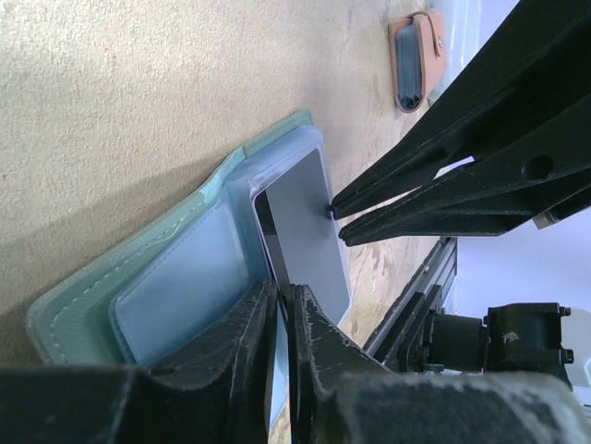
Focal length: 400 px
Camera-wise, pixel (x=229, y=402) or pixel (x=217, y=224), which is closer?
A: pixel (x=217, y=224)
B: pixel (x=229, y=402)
B: pixel (x=229, y=402)
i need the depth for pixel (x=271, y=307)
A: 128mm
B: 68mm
A: 128mm
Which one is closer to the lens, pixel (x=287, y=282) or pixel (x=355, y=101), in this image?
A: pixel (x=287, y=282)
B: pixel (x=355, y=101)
A: pixel (x=287, y=282)
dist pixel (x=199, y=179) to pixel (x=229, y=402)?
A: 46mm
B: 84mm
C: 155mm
B: 84mm
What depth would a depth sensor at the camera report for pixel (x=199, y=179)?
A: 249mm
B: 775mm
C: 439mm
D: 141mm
D: 141mm
